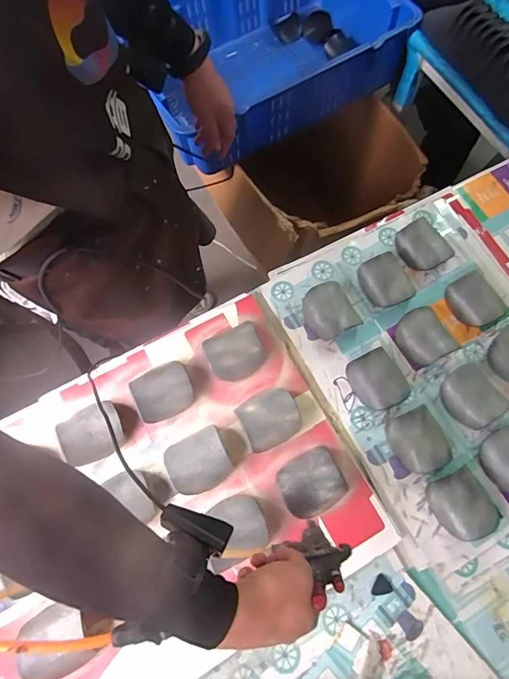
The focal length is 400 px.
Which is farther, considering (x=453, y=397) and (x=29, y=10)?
(x=453, y=397)

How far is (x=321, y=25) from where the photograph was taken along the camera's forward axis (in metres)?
1.25

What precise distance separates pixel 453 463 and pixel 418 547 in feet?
0.47

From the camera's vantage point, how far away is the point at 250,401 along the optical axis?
64.6cm

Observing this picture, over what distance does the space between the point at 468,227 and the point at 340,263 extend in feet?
0.88

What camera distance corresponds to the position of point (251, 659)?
563 mm

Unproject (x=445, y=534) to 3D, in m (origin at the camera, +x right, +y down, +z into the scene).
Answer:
(0.285, 0.290, 0.600)

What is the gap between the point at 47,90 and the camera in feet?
0.91

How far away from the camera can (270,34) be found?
1210mm

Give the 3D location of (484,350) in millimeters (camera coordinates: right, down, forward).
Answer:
(402, 18, 701)

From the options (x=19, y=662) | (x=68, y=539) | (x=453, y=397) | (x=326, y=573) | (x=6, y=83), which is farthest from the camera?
(x=453, y=397)

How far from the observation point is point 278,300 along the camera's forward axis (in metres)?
0.72

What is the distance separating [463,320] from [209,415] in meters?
0.48

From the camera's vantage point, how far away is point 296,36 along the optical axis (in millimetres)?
1197

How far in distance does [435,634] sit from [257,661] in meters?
0.25

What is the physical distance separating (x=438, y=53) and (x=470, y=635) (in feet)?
3.82

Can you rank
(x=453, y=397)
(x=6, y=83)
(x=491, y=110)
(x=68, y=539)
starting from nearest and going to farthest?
(x=6, y=83) < (x=68, y=539) < (x=453, y=397) < (x=491, y=110)

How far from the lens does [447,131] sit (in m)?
1.30

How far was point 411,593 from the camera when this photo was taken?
58.4 cm

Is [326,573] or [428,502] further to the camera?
[428,502]

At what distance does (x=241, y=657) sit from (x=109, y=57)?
71.8cm

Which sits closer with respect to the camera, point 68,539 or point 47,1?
point 47,1

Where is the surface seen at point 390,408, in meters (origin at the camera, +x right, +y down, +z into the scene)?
(0.225, 0.114, 0.664)
